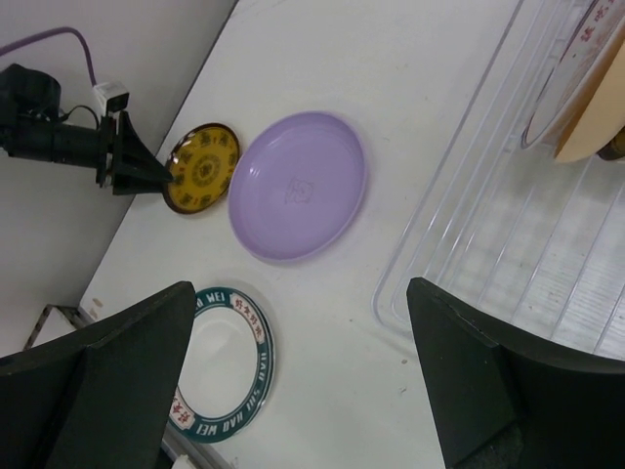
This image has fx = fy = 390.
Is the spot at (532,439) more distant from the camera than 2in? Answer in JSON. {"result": true}
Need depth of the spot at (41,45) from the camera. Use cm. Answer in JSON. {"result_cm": 55.8}
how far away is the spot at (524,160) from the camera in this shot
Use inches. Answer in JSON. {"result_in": 14.8}
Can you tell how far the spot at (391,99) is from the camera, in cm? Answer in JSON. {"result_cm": 47.1}
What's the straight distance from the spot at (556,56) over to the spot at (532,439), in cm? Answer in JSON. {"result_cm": 44.7}
